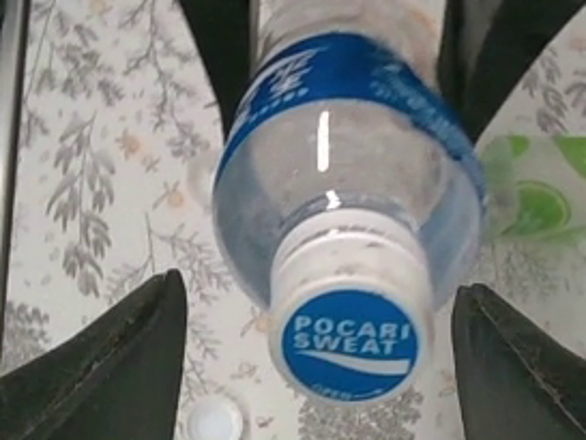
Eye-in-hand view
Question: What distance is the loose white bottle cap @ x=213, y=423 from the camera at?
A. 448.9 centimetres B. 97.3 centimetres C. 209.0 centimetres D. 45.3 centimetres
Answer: D.

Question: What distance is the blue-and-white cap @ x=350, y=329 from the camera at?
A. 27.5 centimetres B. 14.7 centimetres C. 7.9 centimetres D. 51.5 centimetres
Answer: B.

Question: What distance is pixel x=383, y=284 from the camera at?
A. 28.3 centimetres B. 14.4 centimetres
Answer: B.

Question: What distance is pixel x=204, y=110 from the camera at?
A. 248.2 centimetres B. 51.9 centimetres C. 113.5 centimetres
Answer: B.

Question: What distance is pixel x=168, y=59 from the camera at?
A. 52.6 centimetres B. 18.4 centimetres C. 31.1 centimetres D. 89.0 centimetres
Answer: A.

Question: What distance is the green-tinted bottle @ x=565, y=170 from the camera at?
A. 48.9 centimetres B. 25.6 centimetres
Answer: A.

